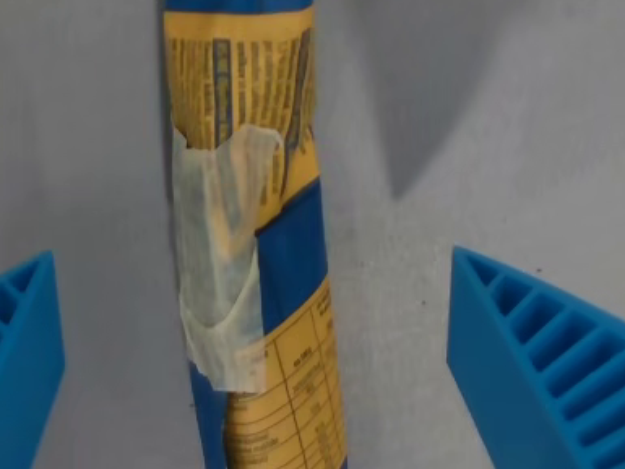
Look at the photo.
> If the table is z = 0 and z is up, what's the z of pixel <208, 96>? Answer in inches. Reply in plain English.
It's 1.3 inches up.
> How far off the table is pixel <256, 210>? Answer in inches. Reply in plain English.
Its height is 1.1 inches.
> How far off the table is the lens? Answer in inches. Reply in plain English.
It's 8.4 inches up.
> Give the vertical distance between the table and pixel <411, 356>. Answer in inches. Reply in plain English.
Its height is 0.0 inches.
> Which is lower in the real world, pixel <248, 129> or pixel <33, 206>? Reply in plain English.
Pixel <33, 206> is lower.
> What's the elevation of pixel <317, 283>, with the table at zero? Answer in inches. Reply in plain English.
Its height is 0.7 inches.
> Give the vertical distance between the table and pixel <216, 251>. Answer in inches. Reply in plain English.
It's 1.4 inches up.
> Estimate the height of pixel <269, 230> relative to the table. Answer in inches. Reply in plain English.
It's 1.0 inches up.
